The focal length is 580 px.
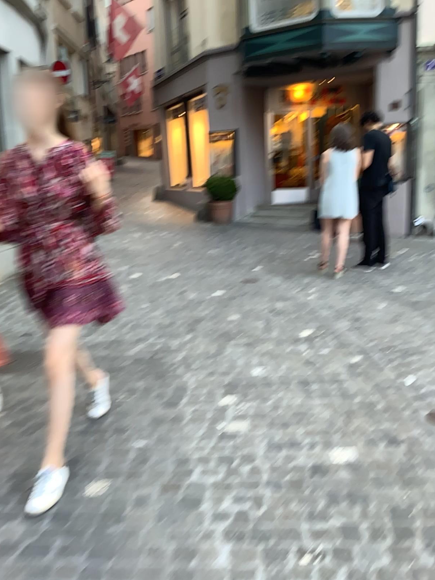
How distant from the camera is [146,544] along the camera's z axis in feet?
6.78

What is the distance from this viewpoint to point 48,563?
1985 mm

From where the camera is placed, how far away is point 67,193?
2525 mm

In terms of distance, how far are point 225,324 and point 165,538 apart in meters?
2.61

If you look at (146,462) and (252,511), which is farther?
(146,462)

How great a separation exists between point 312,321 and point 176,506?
8.56ft

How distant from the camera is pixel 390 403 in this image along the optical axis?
310 cm

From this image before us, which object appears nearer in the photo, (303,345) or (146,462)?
(146,462)

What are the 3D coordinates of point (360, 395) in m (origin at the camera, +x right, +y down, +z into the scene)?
(0.79, 0.58, 3.23)

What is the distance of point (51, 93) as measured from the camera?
242 centimetres

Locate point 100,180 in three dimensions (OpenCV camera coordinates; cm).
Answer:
(-51, -47, 250)

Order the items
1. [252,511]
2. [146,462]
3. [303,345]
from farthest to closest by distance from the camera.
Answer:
1. [303,345]
2. [146,462]
3. [252,511]

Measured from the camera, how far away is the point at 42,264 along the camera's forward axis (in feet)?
8.57

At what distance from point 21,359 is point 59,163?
1707mm

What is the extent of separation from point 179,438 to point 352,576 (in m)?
1.14

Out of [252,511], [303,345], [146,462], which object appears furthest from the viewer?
[303,345]

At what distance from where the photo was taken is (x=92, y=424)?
2987 mm

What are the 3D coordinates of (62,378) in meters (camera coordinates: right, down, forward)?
(-0.72, 0.41, 2.74)

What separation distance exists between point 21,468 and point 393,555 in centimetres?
156

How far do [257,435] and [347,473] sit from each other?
0.51m

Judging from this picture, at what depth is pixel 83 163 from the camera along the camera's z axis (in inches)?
98.1

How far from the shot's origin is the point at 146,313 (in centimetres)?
491
